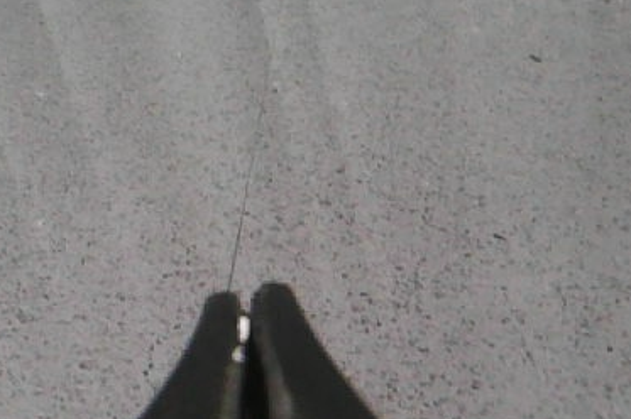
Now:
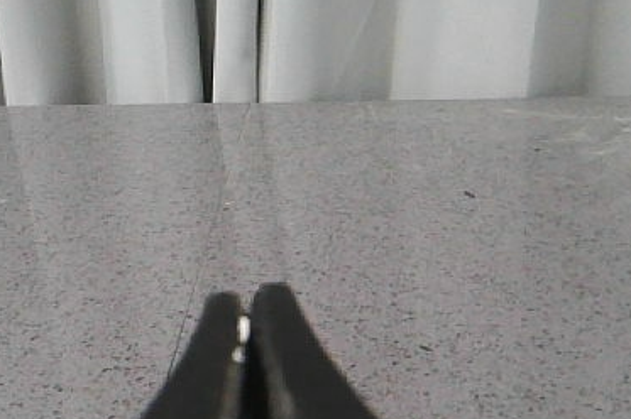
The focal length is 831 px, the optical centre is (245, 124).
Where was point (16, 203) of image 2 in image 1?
[55, 96]
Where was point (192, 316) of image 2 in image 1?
[248, 214]
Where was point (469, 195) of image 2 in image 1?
[535, 58]
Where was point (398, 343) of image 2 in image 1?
[469, 233]
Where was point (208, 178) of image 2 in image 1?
[253, 56]
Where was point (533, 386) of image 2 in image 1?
[619, 273]
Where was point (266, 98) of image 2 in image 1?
out of view
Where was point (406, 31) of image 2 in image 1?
out of view
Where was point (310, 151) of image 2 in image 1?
[358, 18]
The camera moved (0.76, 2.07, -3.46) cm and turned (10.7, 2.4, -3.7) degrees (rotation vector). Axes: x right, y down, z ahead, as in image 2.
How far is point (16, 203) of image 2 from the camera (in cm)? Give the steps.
Match in image 1: (55, 96)
Lens distortion: small
Without the rotation = (55, 96) rotated by (-10.7, -2.4, 3.7) degrees = (13, 239)
Shift in y = 239 - 203 = 36 px
Pixels from centre = 239 - 124 = 115 px
Depth = (focal length * move down - pixels from centre * move ahead) / shift = (831 * 2.07 - 115 * (-3.46)) / 36 = (1720.17 - (-397.9)) / 36 = 2118.07 / 36 = 58.8 cm
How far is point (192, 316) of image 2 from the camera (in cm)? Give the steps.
Match in image 1: (248, 214)
Lens distortion: small
Without the rotation = (248, 214) rotated by (-10.7, -2.4, 3.7) degrees = (201, 375)
Shift in y = 375 - 316 = 59 px
Pixels from centre = 375 - 124 = 251 px
Depth = (focal length * move down - pixels from centre * move ahead) / shift = (831 * 2.07 - 251 * (-3.46)) / 59 = (1720.17 - (-868.46)) / 59 = 2588.63 / 59 = 43.9 cm
